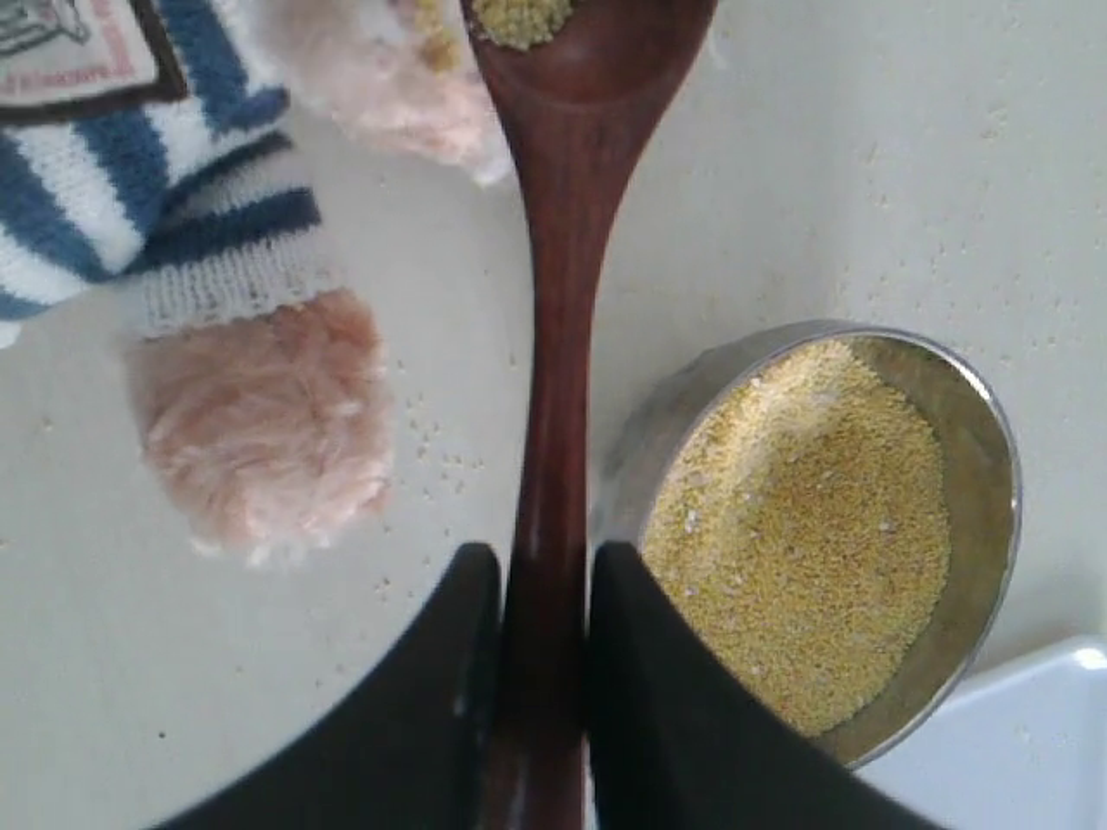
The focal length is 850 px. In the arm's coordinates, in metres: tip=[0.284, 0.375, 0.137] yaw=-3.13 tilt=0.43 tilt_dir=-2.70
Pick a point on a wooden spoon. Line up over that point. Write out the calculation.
Wooden spoon: at (582, 99)
Going straight down, the gripper lands at: (545, 604)
Error right in the image ≈ 0.007 m
Error up in the image ≈ 0.070 m
Image right, in the arm's axes = (cos(yaw), sin(yaw)) = (cos(-3.13), sin(-3.13)) = (-1.000, -0.012)
Image up, in the arm's axes = (-sin(yaw), cos(yaw)) = (0.012, -1.000)
Move = error right * image right + error up * image up = 0.007 * (-1.000, -0.012) + 0.070 * (0.012, -1.000) = (-0.006, -0.070) m
Target = tip + move = (0.284, 0.375) + (-0.006, -0.070) = (0.278, 0.305) m
Length of the move = sqrt((-0.006)^2 + (-0.070)^2) = 0.070 m
Lined up before the move (within 0.02 m)? 0.070 >= 0.02, so no
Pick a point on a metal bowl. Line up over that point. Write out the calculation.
Metal bowl: at (952, 396)
Going straight down, the gripper lands at: (545, 604)
Error right in the image ≈ 0.167 m
Error up in the image ≈ 0.003 m
Image right, in the arm's axes = (cos(yaw), sin(yaw)) = (cos(-3.13), sin(-3.13)) = (-1.000, -0.012)
Image up, in the arm's axes = (-sin(yaw), cos(yaw)) = (0.012, -1.000)
Move = error right * image right + error up * image up = 0.167 * (-1.000, -0.012) + 0.003 * (0.012, -1.000) = (-0.167, -0.005) m
Target = tip + move = (0.284, 0.375) + (-0.167, -0.005) = (0.117, 0.370) m
Length of the move = sqrt((-0.167)^2 + (-0.005)^2) = 0.167 m
Lined up before the move (within 0.02 m)? 0.167 >= 0.02, so no
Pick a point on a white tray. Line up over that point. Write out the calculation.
White tray: at (1009, 756)
Going straight down, the gripper lands at: (545, 604)
Error right in the image ≈ 0.294 m
Error up in the image ≈ -0.184 m
Image right, in the arm's axes = (cos(yaw), sin(yaw)) = (cos(-3.13), sin(-3.13)) = (-1.000, -0.012)
Image up, in the arm's axes = (-sin(yaw), cos(yaw)) = (0.012, -1.000)
Move = error right * image right + error up * image up = 0.294 * (-1.000, -0.012) + (-0.184) * (0.012, -1.000) = (-0.296, 0.180) m
Target = tip + move = (0.284, 0.375) + (-0.296, 0.180) = (-0.012, 0.555) m
Length of the move = sqrt((-0.296)^2 + 0.180^2) = 0.346 m
Lined up before the move (within 0.02 m)? 0.346 >= 0.02, so no
